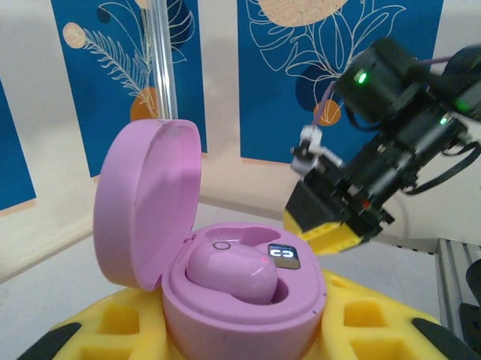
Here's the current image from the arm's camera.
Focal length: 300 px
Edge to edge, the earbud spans 0.013 m.
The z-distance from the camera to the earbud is 0.072 m.
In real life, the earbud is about 0.023 m long.
